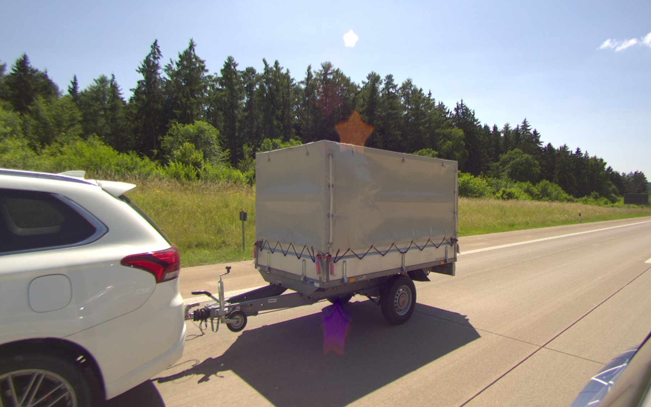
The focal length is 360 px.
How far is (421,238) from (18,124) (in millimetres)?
41130

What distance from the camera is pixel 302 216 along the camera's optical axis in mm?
4760

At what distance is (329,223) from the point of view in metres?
4.35

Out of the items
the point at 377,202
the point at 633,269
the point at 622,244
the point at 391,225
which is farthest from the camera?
the point at 622,244

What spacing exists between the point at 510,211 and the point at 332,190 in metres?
29.6

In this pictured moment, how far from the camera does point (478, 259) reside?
31.2ft

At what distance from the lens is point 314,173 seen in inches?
179

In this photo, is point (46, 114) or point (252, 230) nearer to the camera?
point (252, 230)

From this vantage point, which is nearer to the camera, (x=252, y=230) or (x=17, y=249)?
(x=17, y=249)

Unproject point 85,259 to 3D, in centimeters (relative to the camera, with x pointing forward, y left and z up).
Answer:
(205, 140, -31)

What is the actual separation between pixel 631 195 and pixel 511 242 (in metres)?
74.5

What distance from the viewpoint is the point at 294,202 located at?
4.84 metres

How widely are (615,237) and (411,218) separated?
16366mm

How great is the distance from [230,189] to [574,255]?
1100 cm

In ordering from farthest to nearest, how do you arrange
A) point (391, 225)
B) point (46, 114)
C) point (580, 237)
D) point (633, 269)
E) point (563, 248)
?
point (46, 114), point (580, 237), point (563, 248), point (633, 269), point (391, 225)

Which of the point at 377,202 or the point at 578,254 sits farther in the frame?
the point at 578,254

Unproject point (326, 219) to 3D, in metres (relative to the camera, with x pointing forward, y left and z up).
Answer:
(4.37, -0.01, -0.19)

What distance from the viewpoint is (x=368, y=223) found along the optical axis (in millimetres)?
3850

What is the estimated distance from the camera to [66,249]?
6.99 feet

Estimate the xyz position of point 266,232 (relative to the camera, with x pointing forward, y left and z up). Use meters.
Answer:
(3.05, 0.51, -0.24)

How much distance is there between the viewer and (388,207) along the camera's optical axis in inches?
162

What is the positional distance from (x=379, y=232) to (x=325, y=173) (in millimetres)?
990

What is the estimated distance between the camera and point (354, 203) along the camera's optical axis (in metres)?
3.91
